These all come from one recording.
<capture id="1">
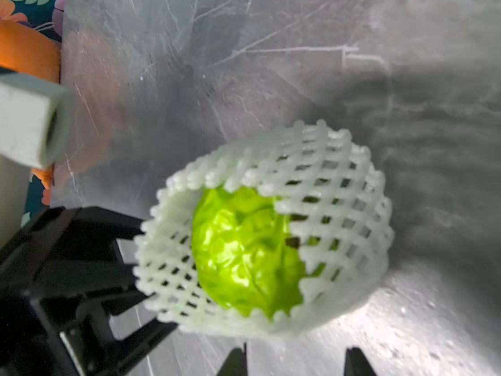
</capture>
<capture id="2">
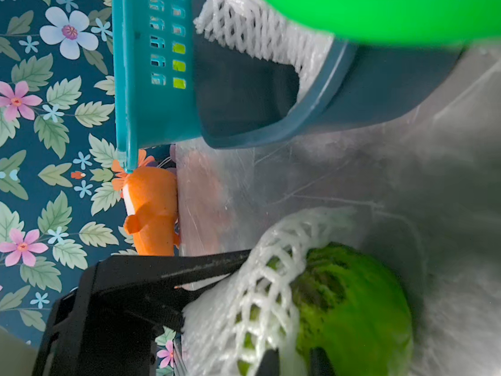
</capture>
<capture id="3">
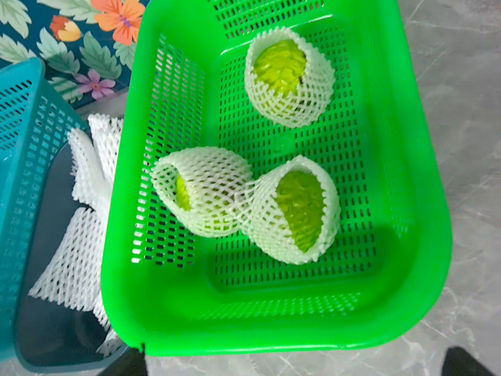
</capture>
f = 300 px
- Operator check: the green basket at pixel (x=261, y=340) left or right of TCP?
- left
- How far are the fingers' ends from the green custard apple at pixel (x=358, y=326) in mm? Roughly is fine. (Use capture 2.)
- 28 mm
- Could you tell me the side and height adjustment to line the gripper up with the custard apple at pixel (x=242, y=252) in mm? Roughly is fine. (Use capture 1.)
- left by 15 mm; up by 25 mm
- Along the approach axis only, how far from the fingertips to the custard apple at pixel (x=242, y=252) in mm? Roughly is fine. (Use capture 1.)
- 20 mm
